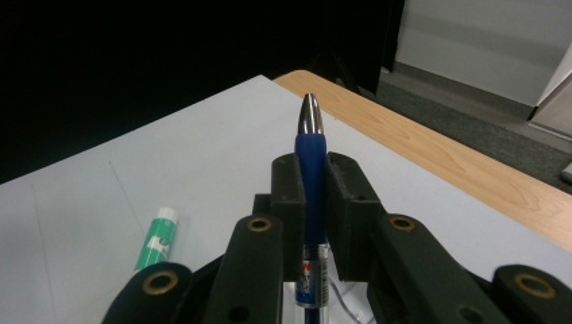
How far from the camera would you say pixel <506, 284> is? 53 mm
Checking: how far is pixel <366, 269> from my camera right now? 75 mm
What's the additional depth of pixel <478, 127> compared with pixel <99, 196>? 1065 mm
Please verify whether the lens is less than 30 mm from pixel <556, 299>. no
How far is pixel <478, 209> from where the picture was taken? 302 mm
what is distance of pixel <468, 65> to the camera 1522 mm
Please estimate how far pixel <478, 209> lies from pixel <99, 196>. 437 mm
